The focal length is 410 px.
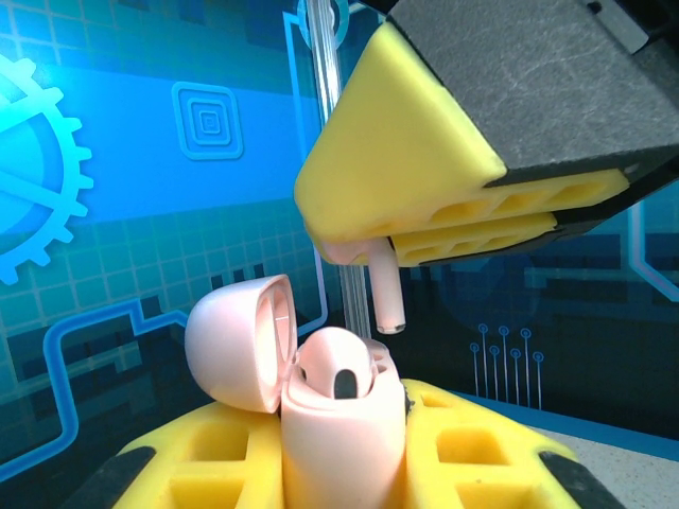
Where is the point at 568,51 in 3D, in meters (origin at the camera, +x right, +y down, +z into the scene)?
(0.038, -0.034, 0.068)

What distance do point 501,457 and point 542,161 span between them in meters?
0.047

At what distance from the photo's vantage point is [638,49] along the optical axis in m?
0.070

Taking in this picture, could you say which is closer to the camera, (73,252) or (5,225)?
(5,225)

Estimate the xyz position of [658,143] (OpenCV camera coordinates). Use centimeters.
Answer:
(5.1, -1.8, 6.5)

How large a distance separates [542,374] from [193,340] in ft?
2.446

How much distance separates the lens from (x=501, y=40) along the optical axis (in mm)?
69

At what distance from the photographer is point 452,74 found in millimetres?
68

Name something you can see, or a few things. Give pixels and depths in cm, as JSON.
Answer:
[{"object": "pale earbud", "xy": [384, 297], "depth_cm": 9.4}, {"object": "pink case", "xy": [345, 429], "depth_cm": 6.0}]

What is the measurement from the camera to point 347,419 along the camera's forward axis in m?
0.060

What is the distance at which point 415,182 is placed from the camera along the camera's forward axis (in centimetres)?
7.1

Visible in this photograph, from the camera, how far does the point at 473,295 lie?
2.433ft

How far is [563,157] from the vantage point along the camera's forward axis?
0.064 metres

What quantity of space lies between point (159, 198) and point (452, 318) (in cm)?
54.4

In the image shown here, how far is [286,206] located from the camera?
0.772 metres

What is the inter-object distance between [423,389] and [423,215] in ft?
0.110

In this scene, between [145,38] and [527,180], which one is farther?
[145,38]
